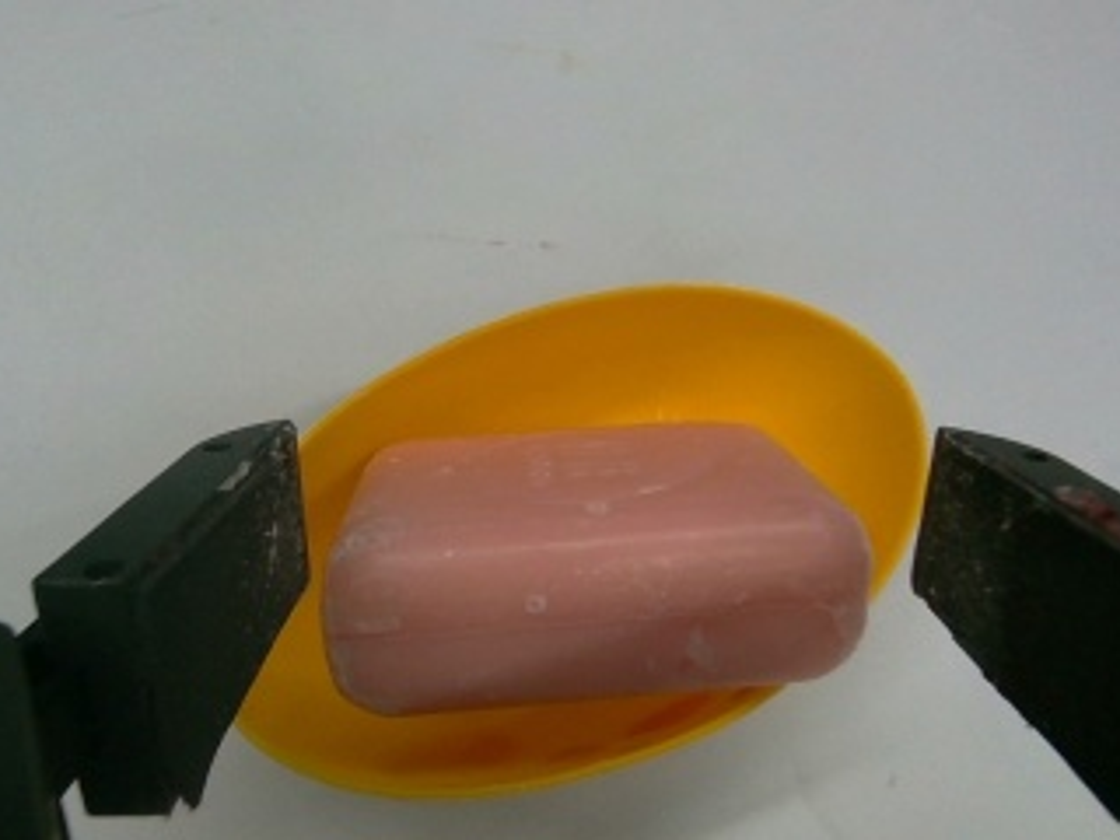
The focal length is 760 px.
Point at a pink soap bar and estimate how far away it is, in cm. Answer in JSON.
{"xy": [593, 561], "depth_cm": 10.0}
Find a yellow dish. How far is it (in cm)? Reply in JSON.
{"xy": [652, 355], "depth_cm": 14.8}
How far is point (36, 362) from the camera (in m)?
0.186
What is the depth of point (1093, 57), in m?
0.260
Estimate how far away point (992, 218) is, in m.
0.228
